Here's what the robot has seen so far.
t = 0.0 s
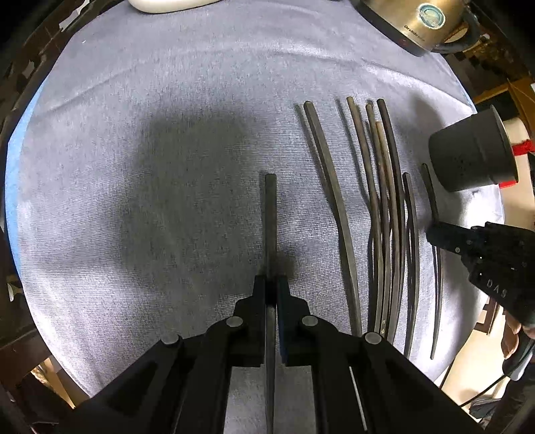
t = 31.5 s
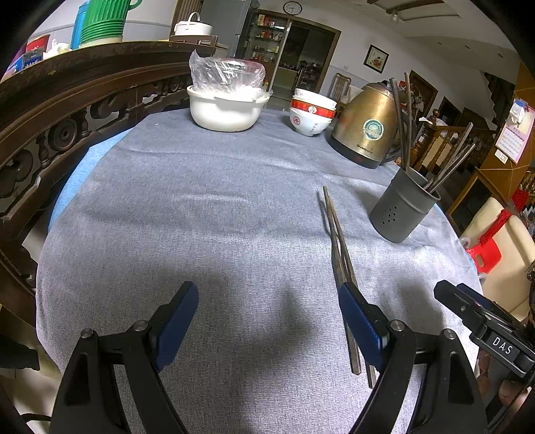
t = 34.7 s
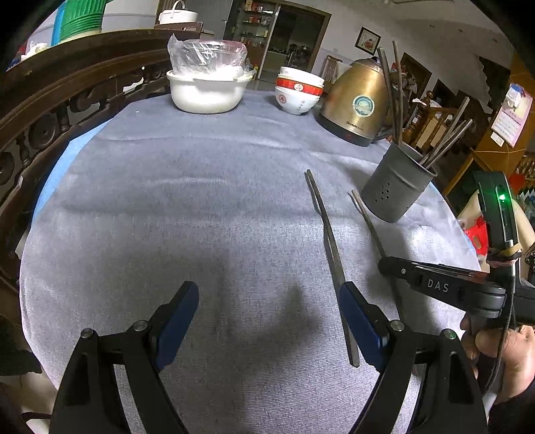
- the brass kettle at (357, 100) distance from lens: 34.9 cm.
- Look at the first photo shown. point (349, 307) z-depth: 13.6 cm.
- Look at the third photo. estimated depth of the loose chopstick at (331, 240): 20.5 cm.
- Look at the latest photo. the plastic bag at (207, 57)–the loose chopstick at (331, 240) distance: 35.1 cm.
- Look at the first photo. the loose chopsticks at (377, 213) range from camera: 13.7 cm.
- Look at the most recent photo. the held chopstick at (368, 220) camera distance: 24.3 cm.
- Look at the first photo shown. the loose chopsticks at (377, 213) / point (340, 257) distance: 4.5 cm.
